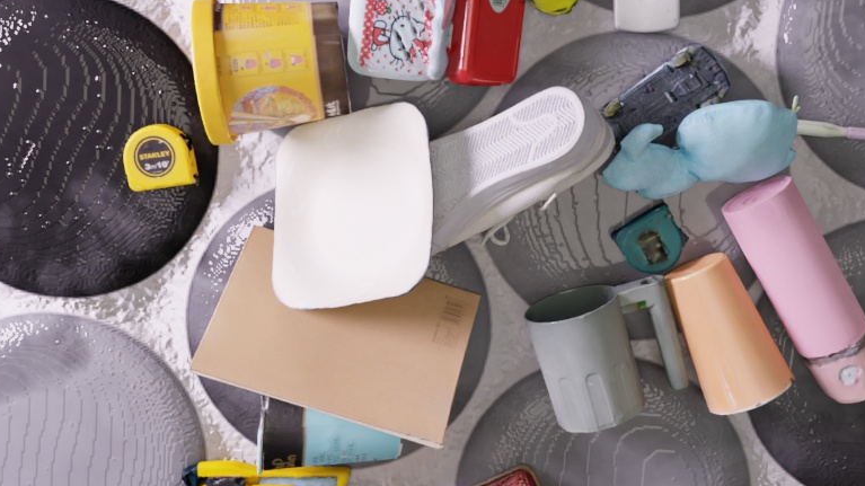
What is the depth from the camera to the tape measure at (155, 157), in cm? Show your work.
Edge pixels: (121, 157), (196, 158)
True size parallel to the image plane ≈ 6.4 cm
Size in the image = sqrt((196 - 121)^2 + (158 - 157)^2) = 75 px
Focal length ≈ 1030 px
Distance = focal length * true size / size in the image = 1030 * 6.4 / 75 = 87.9 cm
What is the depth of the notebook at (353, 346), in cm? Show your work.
Edge pixels: (217, 303), (459, 379)
True size parallel to the image plane ≈ 21.3 cm
Size in the image = sqrt((459 - 217)^2 + (379 - 303)^2) = 254 px
Distance = focal length * true size / size in the image = 1030 * 21.3 / 254 = 86.4 cm
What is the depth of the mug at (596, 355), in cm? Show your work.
Edge pixels: (584, 286), (623, 423)
True size parallel to the image plane ≈ 12.2 cm
Size in the image = sqrt((623 - 584)^2 + (423 - 286)^2) = 142 px
Distance = focal length * true size / size in the image = 1030 * 12.2 / 142 = 88.5 cm
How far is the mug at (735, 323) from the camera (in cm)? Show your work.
Edge pixels: (693, 260), (758, 407)
True size parallel to the image plane ≈ 13.8 cm
Size in the image = sqrt((758 - 693)^2 + (407 - 260)^2) = 161 px
Distance = focal length * true size / size in the image = 1030 * 13.8 / 161 = 88.3 cm
